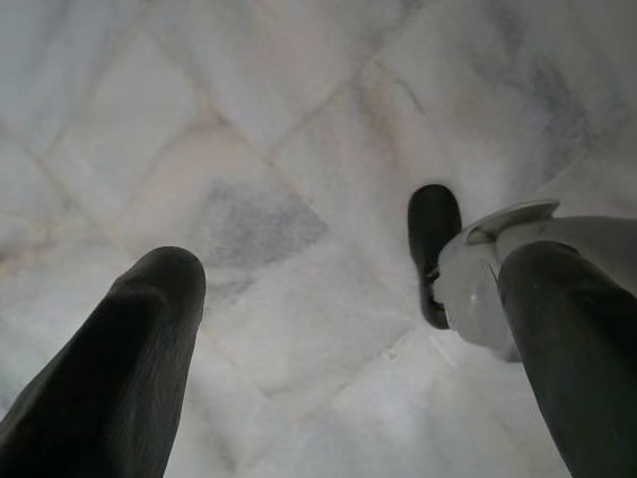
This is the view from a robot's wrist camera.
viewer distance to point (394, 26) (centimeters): 56.6
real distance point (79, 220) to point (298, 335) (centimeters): 34.6
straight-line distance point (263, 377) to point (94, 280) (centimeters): 27.7
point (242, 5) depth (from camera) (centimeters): 58.4
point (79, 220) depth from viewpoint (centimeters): 64.2
